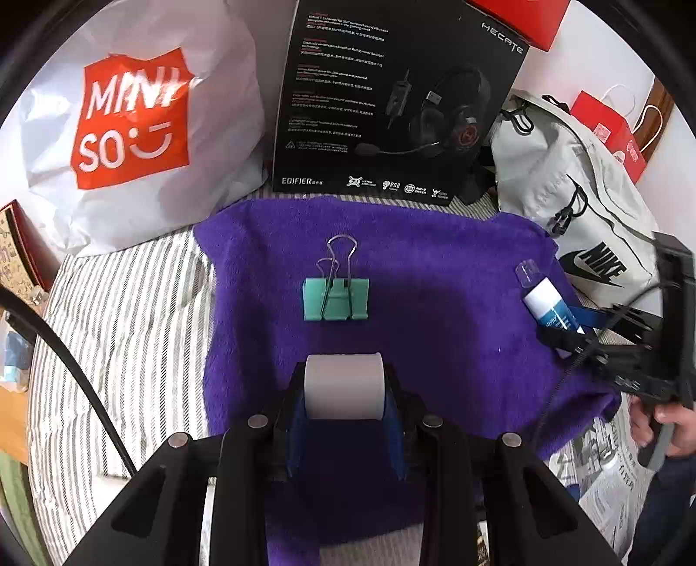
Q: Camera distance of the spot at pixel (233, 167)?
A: 182 mm
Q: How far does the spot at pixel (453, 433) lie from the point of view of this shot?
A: 67 mm
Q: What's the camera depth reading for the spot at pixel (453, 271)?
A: 224 mm
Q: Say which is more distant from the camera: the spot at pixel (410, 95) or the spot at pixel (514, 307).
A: the spot at pixel (514, 307)
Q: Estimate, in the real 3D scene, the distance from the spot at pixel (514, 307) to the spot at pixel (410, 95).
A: 216 mm
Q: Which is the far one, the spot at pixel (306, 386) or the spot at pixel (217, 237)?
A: the spot at pixel (217, 237)
